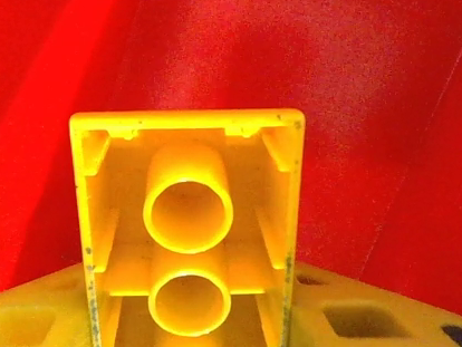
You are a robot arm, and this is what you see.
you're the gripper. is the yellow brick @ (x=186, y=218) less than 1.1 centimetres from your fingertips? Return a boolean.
False
